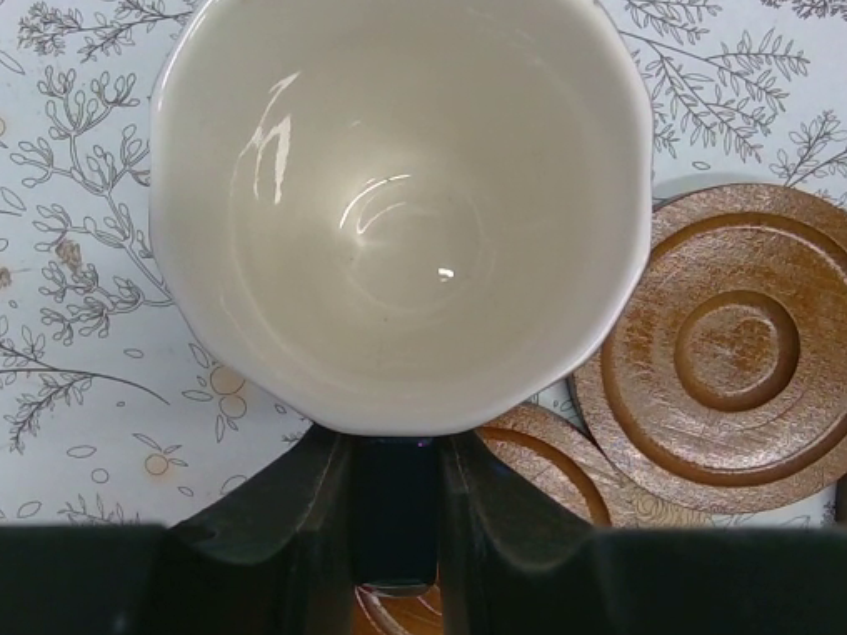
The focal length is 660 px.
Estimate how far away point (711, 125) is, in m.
0.22
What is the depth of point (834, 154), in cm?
21.5
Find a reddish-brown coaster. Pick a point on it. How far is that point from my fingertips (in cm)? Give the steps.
Where the fingertips would meet: pixel (397, 411), depth ≈ 14.9 cm
Reddish-brown coaster: pixel (744, 377), depth ≈ 21.7 cm
Ahead = object depth − fingertip depth = 21.7 − 14.9 = 6.8 cm
Right of the fingertips ≈ 11.5 cm
Down from the fingertips ≈ -0.3 cm
Distance = √(ahead² + right² + down²) = √(6.8² + 11.5² + (-0.3)²) = 13.4 cm
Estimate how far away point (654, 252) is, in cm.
20.9
